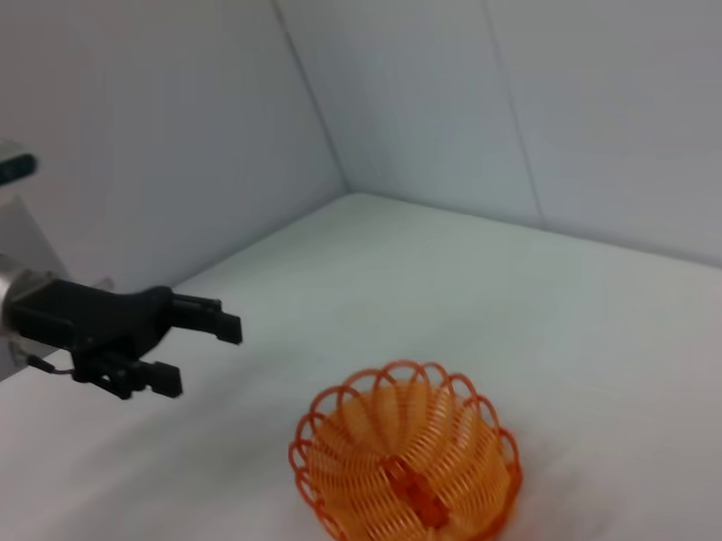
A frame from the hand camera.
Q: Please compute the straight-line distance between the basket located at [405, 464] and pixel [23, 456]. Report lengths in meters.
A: 0.427 m
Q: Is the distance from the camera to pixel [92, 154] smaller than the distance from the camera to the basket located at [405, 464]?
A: no
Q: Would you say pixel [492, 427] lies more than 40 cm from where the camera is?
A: yes
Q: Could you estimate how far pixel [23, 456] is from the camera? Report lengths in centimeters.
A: 68.6 cm
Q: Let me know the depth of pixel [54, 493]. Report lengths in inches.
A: 24.0 in
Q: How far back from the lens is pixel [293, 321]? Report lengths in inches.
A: 29.1 in
